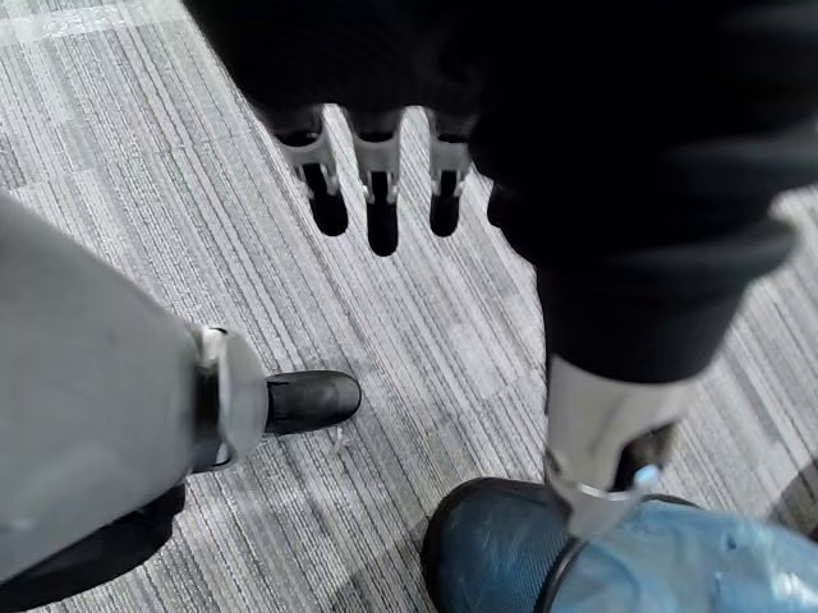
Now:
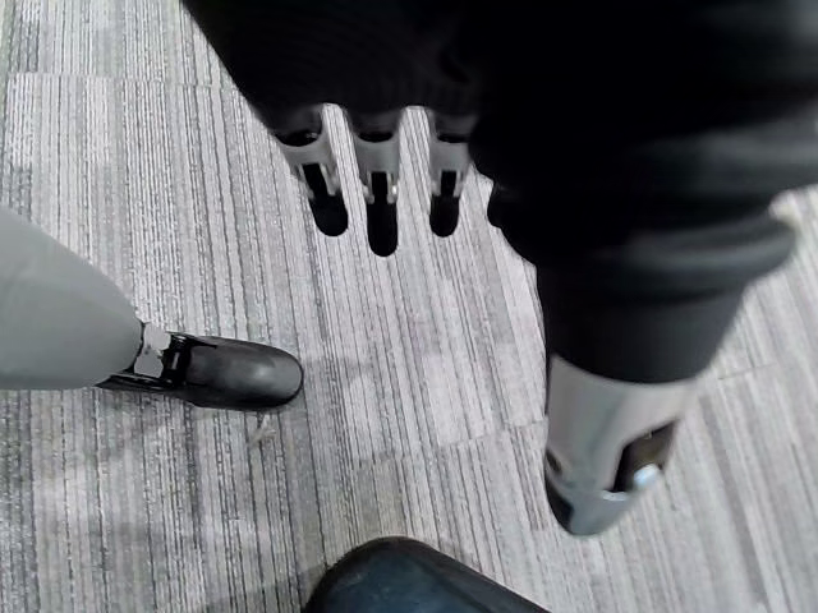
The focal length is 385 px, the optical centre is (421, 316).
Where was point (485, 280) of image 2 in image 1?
[477, 246]
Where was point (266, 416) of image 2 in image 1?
[342, 423]
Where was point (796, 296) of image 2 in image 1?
hidden
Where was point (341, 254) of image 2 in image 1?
[351, 264]
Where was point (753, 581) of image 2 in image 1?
[765, 426]
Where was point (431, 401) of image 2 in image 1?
[465, 365]
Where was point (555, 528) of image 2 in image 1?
hidden
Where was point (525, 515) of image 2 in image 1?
hidden
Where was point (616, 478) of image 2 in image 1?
on the gripper
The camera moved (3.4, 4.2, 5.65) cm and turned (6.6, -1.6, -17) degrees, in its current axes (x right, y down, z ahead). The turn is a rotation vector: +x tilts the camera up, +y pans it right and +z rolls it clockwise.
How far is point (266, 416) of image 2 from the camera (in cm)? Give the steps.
Same point in image 1: (342, 423)
Lens distortion: small
Corrected for the turn = (342, 423) rotated by (-6.6, 1.6, 17) degrees = (315, 443)
Disparity in x = 315 − 266 = 49 px
Pixels from centre = 315 − 421 = -106 px
Depth = (focal length × move right − pixels from centre × move ahead) ÷ disparity = (385 × 3.4 − (-106) × 5.65) ÷ 49 = (1309 − (-598.9)) ÷ 49 = 1907.9 ÷ 49 = 38.9 cm
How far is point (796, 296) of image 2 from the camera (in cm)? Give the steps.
Same point in image 1: hidden, so can't triangulate
Depth ≈ 74.5 cm
